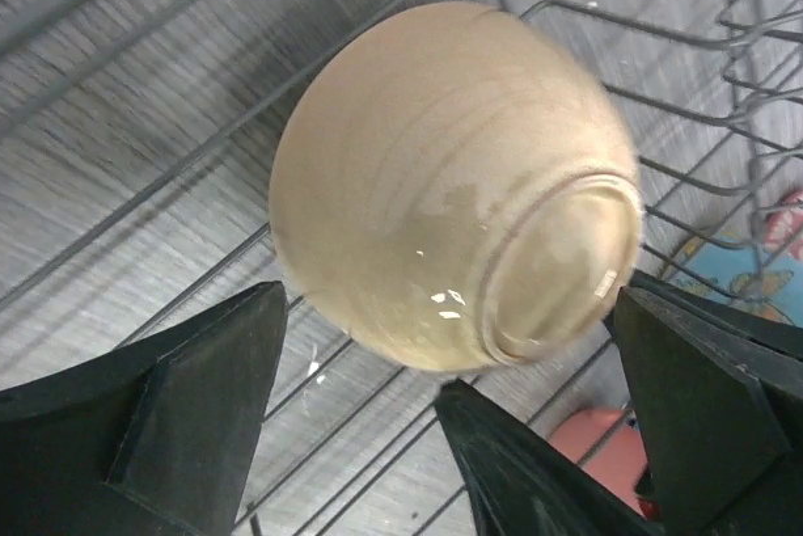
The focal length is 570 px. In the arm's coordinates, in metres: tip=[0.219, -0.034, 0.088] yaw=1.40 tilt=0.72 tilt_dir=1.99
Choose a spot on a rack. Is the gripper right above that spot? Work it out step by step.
Rack: pixel (765, 38)
Where the gripper would land: (446, 292)
Gap right in the picture: about 0.266 m
Gap up in the picture: about 0.030 m
Picture right, in the arm's axes = (cos(yaw), sin(yaw)) = (cos(1.40), sin(1.40)) = (0.170, 0.985)
Picture up, in the arm's axes = (-sin(yaw), cos(yaw)) = (-0.985, 0.170)
Move = gap right * picture right + gap up * picture up = 0.266 * (0.170, 0.985) + 0.030 * (-0.985, 0.170) = (0.016, 0.267) m
Target = tip + move = (0.219, -0.034) + (0.016, 0.267) = (0.235, 0.233) m
Distance to move = sqrt(0.016^2 + 0.267^2) = 0.267 m
Lined up (within 0.02 m)? 0.267 >= 0.02, so no
